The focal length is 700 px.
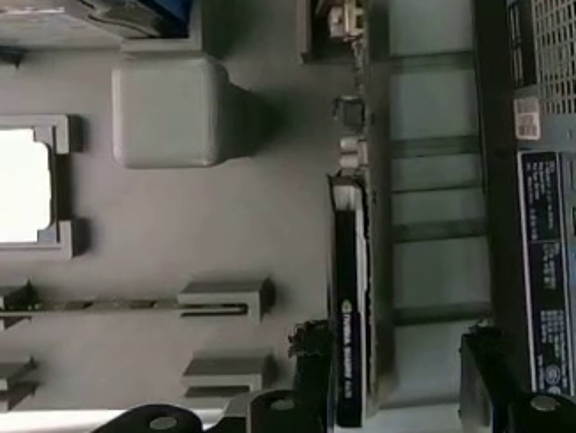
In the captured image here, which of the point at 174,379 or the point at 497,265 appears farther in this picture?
the point at 174,379

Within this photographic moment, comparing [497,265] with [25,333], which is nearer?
[497,265]

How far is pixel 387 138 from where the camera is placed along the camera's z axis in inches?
12.55

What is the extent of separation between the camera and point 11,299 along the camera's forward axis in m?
0.322

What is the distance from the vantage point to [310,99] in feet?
1.045

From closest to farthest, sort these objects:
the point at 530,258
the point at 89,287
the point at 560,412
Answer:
the point at 560,412
the point at 530,258
the point at 89,287

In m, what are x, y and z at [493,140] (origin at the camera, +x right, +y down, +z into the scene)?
(0.092, -0.034, 0.301)

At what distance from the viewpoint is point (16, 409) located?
348 millimetres

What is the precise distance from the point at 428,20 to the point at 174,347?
19.3 centimetres

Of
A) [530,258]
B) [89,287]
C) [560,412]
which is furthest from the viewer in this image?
[89,287]

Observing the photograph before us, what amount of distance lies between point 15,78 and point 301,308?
16.9 cm

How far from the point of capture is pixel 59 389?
34.4cm

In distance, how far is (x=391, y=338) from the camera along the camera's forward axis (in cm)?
33.3

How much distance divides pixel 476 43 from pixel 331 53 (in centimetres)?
6.5

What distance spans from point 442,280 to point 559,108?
0.381 ft

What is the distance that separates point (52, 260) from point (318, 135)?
13.6 centimetres

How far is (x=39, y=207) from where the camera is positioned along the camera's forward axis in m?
0.318

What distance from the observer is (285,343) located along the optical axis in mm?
333

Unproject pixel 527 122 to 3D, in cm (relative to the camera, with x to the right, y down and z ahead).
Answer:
(10.0, -3.9, 28.0)

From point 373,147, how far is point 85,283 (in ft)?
0.483

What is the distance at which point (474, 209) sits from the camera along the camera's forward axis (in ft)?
1.057

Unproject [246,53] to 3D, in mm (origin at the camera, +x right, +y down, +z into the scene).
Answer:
(-19, -75, 318)

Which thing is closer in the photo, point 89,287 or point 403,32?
point 403,32
